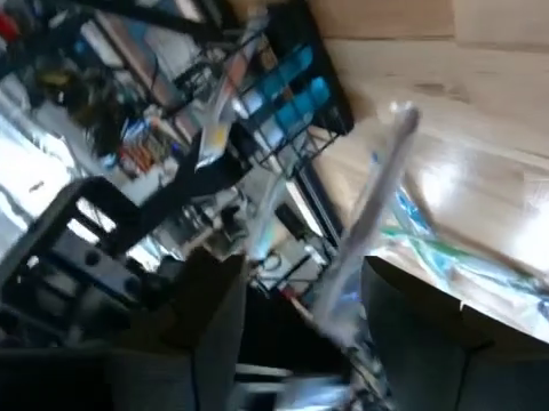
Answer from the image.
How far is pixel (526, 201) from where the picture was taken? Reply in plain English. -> The z-distance from the camera to pixel (526, 201) is 0.289 m.
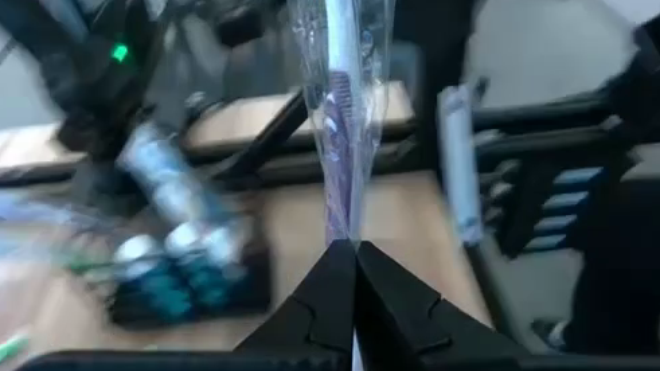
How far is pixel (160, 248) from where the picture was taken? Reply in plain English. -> The z-distance from the camera to pixel (160, 248) is 0.332 m.
